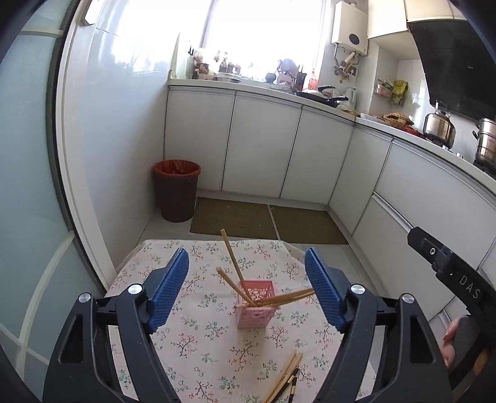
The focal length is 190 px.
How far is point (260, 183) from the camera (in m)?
1.268
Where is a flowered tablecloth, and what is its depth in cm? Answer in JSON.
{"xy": [198, 341], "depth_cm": 31.2}
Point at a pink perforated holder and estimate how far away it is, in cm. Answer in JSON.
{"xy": [253, 317], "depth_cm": 33.6}
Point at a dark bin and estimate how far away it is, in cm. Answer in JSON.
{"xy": [177, 191], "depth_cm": 93.2}
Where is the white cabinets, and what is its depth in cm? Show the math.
Pixel: (263, 148)
Edge pixels: (228, 142), (290, 152)
Size in the image = √((290 − 228)² + (152 − 142)²) = 63 px
Real size ≈ 39.2 cm
Distance from the camera = focal length × real size / size in the image = 190 × 39.2 / 63 = 118.2 cm
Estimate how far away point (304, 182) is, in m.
1.283
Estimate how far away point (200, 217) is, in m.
1.124
